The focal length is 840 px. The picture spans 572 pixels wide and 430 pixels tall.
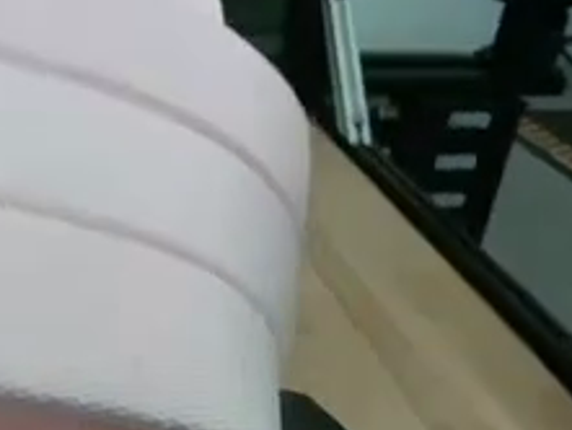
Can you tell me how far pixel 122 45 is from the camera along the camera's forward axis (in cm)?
10.9

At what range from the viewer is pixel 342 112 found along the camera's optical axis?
2.364 ft

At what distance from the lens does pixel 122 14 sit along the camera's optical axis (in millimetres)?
111

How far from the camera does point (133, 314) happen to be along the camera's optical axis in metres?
0.09

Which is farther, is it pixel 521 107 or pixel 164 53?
pixel 521 107

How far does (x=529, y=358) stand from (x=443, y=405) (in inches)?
2.99

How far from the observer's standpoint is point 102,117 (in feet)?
0.34

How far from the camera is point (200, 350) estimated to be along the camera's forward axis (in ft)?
0.29

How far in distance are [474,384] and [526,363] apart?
4.2cm

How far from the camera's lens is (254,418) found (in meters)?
0.09

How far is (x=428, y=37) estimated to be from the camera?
88.8 centimetres

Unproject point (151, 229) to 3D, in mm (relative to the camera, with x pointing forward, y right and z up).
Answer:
(96, -16, -2)

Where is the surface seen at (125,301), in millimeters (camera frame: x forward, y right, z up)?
(88, -17, -9)

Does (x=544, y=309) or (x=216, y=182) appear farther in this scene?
(x=544, y=309)

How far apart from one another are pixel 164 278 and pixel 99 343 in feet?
0.04

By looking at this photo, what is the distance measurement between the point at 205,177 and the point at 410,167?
30.99 inches

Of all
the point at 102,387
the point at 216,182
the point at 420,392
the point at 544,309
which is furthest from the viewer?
the point at 544,309

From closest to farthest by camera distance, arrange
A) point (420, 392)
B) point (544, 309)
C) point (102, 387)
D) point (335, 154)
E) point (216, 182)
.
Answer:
point (102, 387) → point (216, 182) → point (420, 392) → point (544, 309) → point (335, 154)

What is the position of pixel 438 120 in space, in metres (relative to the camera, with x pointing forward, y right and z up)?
(0.868, 0.147, 0.091)

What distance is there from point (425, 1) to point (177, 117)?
31.28 inches

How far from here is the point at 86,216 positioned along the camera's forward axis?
0.305 ft

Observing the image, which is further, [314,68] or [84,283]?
[314,68]
